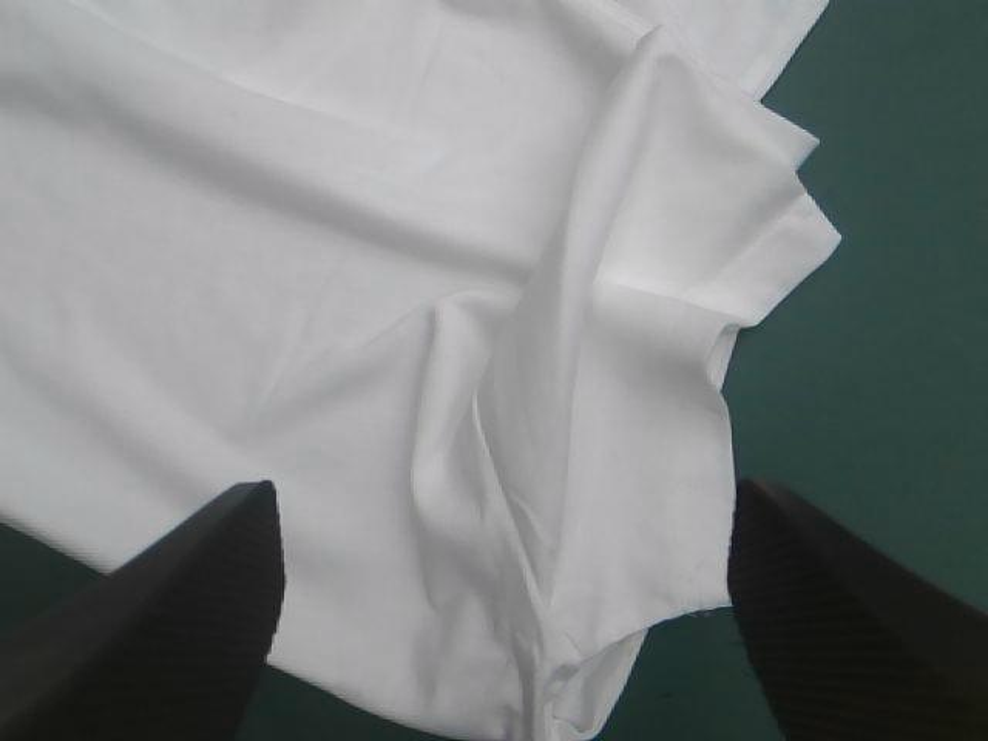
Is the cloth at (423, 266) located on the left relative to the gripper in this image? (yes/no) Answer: Yes.
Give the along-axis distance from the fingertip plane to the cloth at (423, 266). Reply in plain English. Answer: Ignoring sideways offset, the cloth at (423, 266) is ahead of the fingertips along the gripper's pointing direction by 0.178 m.
